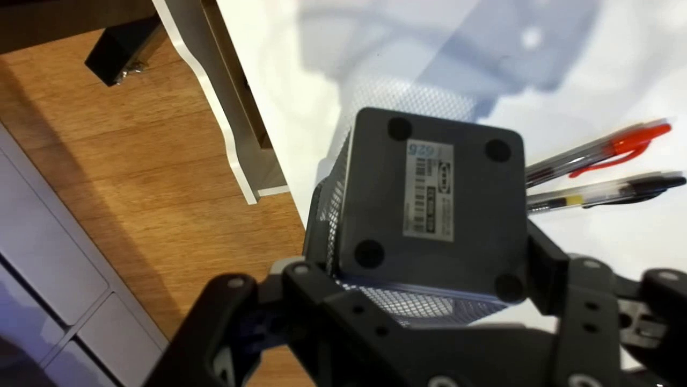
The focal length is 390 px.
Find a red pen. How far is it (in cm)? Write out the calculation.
Location: (628, 141)
Edges: (592, 141), (603, 167)
Size in the image = √((603 − 592)² + (167 − 141)²) = 28 px
True size ≈ 1.8 cm
Depth = focal length × true size ÷ size in the image = 390 × 1.8 ÷ 28 = 25.1 cm
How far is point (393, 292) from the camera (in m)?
0.134
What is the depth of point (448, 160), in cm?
14.8
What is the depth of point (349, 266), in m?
0.131
